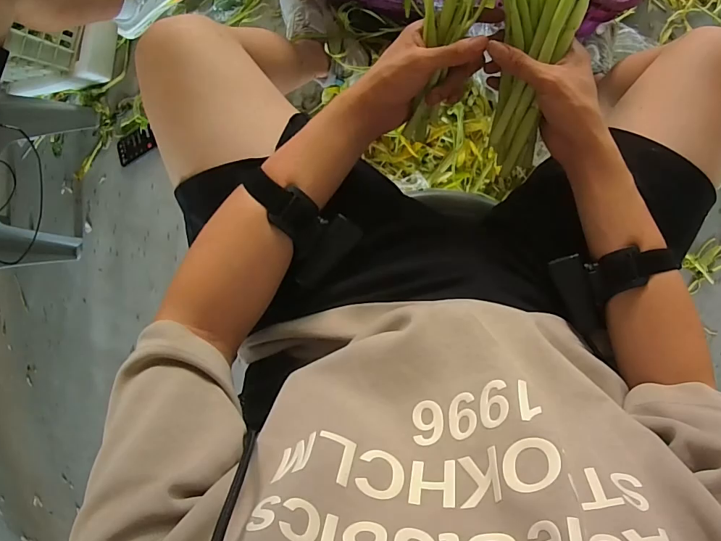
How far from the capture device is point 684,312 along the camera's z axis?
305 millimetres

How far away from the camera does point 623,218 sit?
0.326m

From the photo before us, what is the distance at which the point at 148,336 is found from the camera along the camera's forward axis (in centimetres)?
31.3

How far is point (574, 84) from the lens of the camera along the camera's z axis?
1.072 feet

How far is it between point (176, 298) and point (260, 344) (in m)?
0.110

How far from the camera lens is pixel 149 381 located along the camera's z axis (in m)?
0.288

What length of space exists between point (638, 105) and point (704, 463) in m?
0.365

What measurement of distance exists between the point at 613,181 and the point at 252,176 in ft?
1.034

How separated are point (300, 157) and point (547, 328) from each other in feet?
0.817

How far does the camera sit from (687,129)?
33.3cm

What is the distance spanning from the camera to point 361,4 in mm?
803

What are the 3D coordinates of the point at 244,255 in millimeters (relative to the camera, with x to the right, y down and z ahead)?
(-92, -11, 343)

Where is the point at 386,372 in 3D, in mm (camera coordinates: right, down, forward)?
(17, 73, 319)

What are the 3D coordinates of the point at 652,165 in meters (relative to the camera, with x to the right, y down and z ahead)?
(0.276, -0.104, 0.354)

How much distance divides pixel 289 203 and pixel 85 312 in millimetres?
1088

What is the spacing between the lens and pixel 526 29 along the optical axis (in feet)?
1.128

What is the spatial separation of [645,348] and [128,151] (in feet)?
3.799

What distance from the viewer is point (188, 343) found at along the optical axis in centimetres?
31.4
